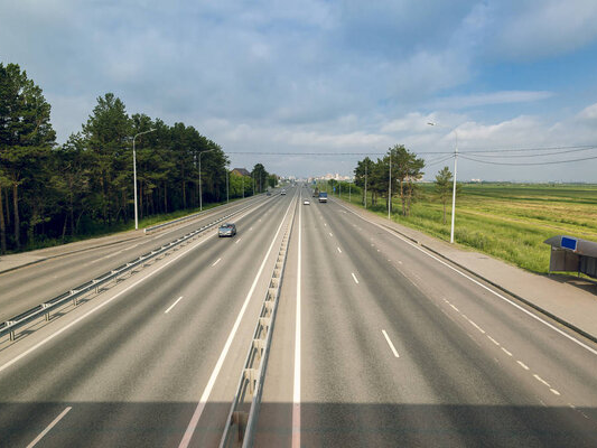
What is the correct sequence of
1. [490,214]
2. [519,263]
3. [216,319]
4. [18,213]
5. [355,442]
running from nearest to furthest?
[355,442] → [216,319] → [519,263] → [18,213] → [490,214]

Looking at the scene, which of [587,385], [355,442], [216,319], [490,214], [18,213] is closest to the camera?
[355,442]

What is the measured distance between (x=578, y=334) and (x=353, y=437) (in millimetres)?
10159

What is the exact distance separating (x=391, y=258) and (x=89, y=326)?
18427mm

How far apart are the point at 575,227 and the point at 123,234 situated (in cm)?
6122

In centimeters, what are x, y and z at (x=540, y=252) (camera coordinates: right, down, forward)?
(2101, 250, 2810)

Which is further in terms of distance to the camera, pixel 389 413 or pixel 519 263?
pixel 519 263

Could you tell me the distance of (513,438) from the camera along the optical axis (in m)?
6.45

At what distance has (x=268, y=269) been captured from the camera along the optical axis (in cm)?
1981

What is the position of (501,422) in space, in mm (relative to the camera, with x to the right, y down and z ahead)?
(4334, 4255, 6922)

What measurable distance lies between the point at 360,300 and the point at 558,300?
29.2 feet

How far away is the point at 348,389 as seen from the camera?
8.11 meters

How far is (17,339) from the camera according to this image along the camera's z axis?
10.8m

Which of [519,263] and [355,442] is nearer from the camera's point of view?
[355,442]

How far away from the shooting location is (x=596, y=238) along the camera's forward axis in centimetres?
3901

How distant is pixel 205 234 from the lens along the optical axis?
33.8m

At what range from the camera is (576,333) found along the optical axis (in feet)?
37.9

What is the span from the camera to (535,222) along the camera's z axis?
178ft

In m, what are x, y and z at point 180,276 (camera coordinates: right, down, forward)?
(-6.65, 2.95, 18.45)

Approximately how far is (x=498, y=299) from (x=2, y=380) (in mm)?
18116

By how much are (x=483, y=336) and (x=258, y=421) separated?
27.6 ft

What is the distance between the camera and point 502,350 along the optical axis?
33.7 ft

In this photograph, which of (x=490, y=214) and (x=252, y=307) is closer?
(x=252, y=307)
